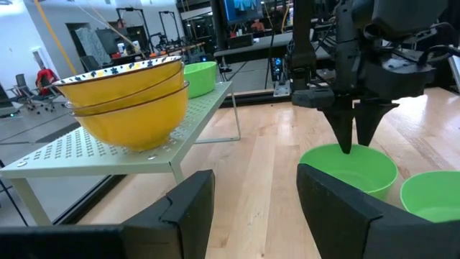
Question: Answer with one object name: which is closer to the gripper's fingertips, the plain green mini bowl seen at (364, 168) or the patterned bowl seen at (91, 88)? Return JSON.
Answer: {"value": "patterned bowl"}

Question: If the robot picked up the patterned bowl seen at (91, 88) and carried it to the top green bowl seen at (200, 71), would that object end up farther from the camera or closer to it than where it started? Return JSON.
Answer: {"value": "farther"}

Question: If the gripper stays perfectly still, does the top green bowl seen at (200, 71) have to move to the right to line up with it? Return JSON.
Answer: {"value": true}

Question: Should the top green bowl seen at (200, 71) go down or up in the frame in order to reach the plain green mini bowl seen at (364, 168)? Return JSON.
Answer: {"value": "down"}

